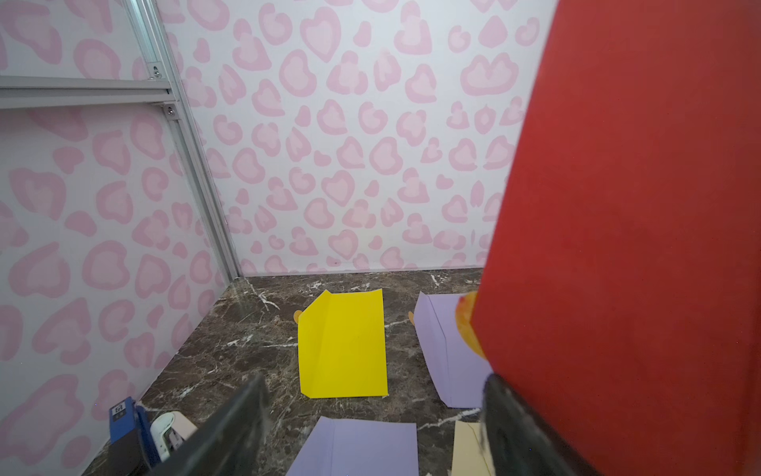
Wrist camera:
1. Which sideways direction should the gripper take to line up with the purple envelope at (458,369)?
right
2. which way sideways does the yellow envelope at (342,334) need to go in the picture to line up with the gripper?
right
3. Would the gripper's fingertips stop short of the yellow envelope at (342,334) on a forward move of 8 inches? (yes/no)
yes
